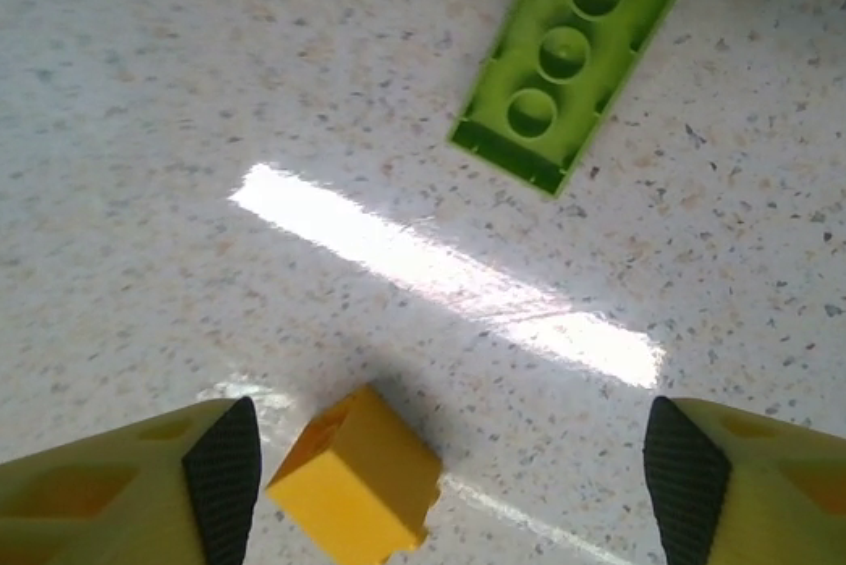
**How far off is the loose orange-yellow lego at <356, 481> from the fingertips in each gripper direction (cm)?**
2.6 centimeters left, 8.1 centimeters down, 5.7 centimeters forward

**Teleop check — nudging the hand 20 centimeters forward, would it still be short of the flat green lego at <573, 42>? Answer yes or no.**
No

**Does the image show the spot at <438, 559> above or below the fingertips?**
Below

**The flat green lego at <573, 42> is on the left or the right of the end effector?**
Right

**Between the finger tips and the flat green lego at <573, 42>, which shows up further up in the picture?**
The flat green lego at <573, 42>

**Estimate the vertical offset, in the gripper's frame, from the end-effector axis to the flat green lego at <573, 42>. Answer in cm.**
3.9 centimeters up

